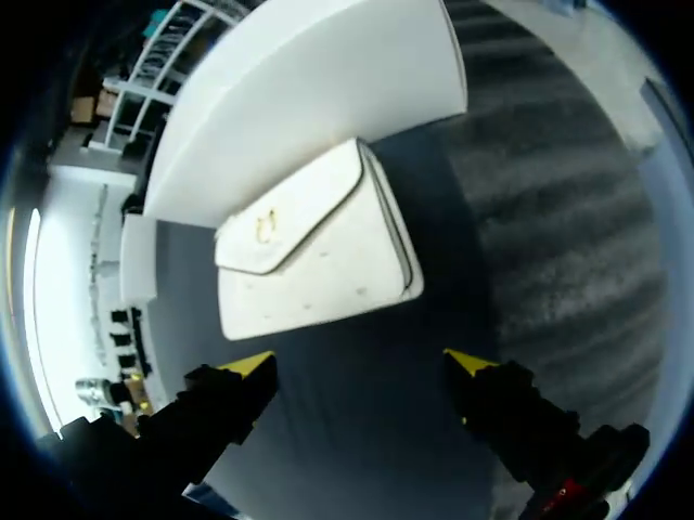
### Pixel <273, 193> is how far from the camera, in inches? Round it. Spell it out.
Seven inches.

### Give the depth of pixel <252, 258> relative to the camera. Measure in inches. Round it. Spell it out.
Seven inches.

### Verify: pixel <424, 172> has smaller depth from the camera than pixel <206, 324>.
Yes.

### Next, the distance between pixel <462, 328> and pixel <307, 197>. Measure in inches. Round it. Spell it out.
Six inches.

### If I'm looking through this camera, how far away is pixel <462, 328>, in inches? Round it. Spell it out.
Seven inches.

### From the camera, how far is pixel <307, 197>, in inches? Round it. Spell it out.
Six inches.

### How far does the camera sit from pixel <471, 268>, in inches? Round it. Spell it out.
Seven inches.

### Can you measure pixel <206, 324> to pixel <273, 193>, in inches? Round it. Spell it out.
Thirteen inches.

